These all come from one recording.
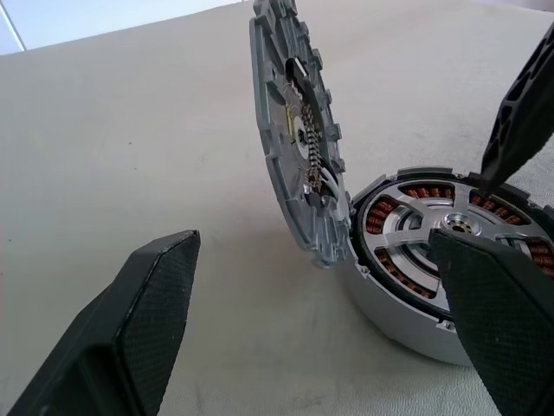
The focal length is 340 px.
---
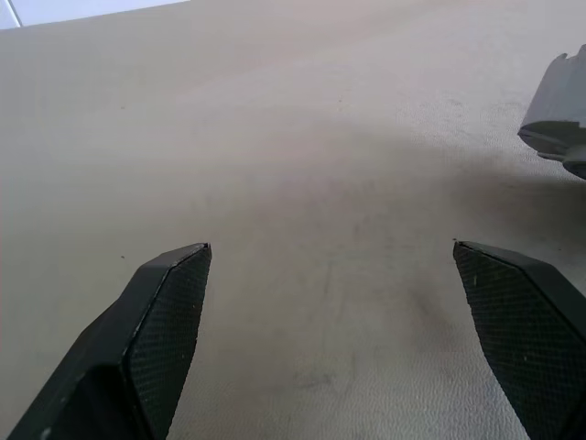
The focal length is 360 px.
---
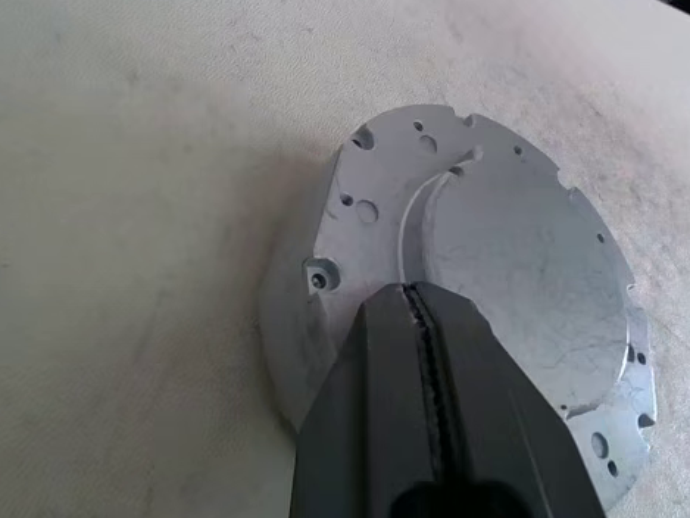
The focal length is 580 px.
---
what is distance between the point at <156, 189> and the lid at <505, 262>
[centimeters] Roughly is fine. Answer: 8 cm
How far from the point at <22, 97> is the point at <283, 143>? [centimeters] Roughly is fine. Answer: 6 cm
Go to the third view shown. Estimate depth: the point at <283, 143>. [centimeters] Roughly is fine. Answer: 16 cm
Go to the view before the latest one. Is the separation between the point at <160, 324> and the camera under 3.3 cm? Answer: no
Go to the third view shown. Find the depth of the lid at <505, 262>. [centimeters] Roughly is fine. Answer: 12 cm
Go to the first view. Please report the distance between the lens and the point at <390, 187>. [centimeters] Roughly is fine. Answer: 17 cm
